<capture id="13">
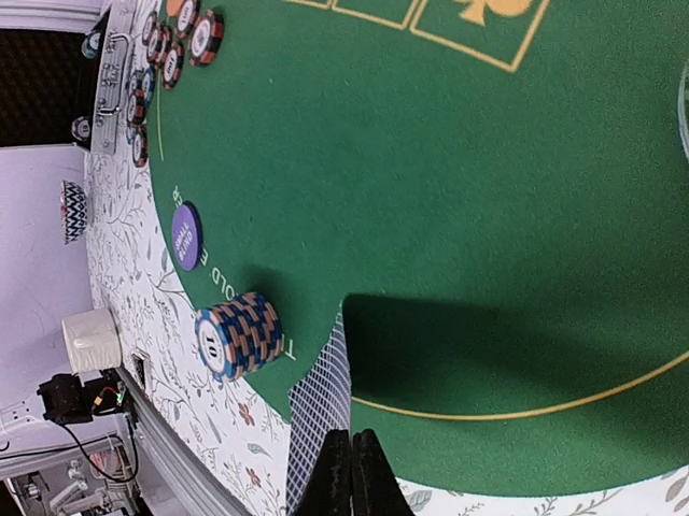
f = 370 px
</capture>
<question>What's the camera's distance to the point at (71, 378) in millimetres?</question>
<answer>492</answer>
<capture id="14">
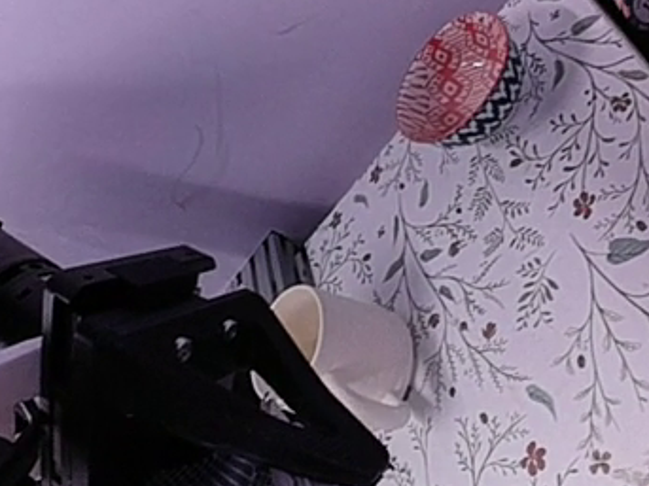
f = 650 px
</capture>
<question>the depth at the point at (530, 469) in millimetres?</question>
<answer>353</answer>
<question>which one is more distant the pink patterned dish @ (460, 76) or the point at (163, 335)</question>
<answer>pink patterned dish @ (460, 76)</answer>
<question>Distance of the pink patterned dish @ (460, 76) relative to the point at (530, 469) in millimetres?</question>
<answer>322</answer>
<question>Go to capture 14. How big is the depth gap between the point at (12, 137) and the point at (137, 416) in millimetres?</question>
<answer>440</answer>
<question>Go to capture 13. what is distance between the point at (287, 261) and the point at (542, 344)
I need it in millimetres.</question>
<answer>116</answer>
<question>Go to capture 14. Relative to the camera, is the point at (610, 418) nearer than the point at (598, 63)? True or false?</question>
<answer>True.</answer>
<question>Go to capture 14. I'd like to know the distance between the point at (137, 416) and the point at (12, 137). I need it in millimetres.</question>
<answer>540</answer>
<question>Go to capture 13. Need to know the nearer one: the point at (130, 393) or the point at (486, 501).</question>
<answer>point at (486, 501)</answer>
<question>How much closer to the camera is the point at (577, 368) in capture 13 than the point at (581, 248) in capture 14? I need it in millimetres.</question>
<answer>293</answer>
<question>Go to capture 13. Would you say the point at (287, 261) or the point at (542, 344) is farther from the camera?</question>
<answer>point at (287, 261)</answer>
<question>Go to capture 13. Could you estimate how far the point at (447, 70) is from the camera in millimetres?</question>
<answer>106</answer>
